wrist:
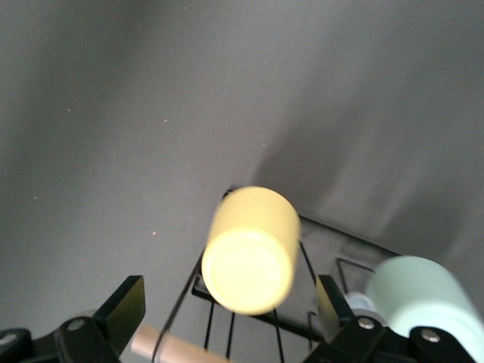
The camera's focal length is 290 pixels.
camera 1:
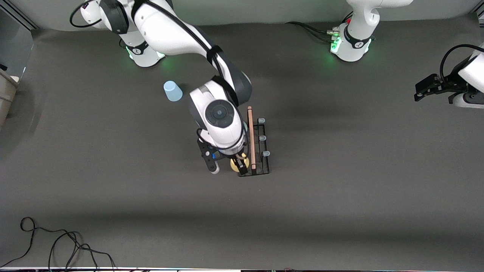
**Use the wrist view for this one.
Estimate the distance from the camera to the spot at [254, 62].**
I'd say 31.0 centimeters.

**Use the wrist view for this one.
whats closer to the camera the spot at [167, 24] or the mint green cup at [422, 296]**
It's the mint green cup at [422, 296].

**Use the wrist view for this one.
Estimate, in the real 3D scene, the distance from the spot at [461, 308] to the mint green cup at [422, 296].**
Around 2.0 centimeters.

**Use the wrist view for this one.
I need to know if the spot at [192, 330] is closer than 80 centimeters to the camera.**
yes

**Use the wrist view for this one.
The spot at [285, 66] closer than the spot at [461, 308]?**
no

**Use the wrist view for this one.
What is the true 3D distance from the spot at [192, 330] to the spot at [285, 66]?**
I get 32.9 centimeters.

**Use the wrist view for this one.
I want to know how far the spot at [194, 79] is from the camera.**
Maybe 31.6 centimeters.

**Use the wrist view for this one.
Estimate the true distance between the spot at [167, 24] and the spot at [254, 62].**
~10.2 centimeters

